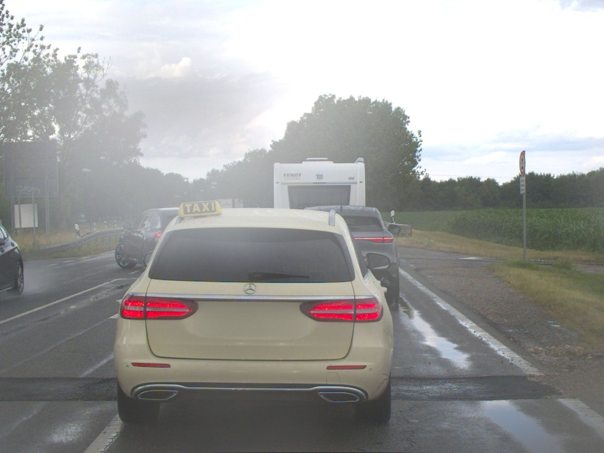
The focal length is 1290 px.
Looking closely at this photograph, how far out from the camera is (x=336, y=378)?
25.2 ft

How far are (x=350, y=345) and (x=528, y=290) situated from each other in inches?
681

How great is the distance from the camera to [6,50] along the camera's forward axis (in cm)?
6177

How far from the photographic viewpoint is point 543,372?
1168cm

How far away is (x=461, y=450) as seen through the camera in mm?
8005

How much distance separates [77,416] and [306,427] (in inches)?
73.6

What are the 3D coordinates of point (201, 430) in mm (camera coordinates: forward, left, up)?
(7648, 592, -1195)

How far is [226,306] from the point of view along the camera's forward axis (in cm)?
774

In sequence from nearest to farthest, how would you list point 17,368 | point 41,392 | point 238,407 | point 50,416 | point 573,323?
point 238,407, point 50,416, point 41,392, point 17,368, point 573,323

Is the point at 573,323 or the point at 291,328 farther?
the point at 573,323

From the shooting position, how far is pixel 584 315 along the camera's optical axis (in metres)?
18.3

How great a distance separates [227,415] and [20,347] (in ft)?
21.8

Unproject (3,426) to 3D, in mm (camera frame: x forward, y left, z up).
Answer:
(8918, 2051, -1363)

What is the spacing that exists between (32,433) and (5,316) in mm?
10030

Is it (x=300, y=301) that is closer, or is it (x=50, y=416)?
(x=300, y=301)

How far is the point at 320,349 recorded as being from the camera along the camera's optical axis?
25.4 ft

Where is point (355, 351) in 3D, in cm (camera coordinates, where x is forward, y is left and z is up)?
(775, -32, -74)

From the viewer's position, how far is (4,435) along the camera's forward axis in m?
8.48

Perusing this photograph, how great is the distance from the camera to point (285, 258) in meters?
7.77

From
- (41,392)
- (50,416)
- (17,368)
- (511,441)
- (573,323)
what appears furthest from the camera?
(573,323)

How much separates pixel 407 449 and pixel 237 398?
3.93ft

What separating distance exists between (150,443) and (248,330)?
3.10 ft

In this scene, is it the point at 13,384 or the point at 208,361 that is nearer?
the point at 208,361
